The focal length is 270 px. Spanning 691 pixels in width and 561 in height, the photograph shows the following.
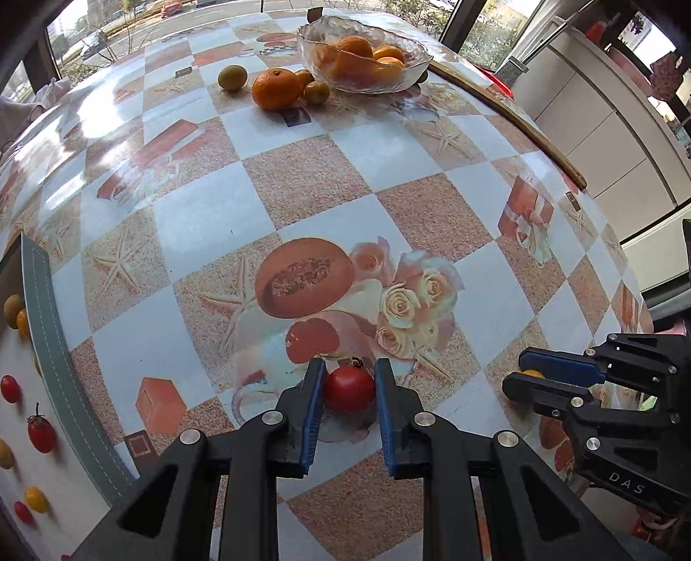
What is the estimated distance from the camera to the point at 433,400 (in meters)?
0.130

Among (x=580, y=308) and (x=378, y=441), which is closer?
(x=378, y=441)

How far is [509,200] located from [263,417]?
0.765 feet

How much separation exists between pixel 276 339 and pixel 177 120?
0.660 ft

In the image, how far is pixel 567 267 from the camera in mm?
186

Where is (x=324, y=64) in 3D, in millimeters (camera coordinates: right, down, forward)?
(-18, -176, 169)

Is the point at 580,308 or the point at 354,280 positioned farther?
the point at 580,308

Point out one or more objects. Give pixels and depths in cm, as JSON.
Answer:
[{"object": "loose mandarin", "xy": [277, 89], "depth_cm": 16.2}]

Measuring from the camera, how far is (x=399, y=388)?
0.314ft

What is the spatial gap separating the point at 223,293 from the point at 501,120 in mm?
345

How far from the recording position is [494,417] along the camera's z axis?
131 millimetres

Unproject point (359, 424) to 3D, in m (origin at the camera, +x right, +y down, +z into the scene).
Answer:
(0.007, 0.070, 0.120)

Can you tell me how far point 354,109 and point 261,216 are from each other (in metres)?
0.131

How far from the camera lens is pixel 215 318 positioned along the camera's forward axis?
12.5 centimetres

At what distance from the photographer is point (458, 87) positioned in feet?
0.848

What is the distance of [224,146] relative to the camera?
0.535 ft

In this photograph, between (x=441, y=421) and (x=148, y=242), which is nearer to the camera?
(x=441, y=421)

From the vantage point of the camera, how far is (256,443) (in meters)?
0.065
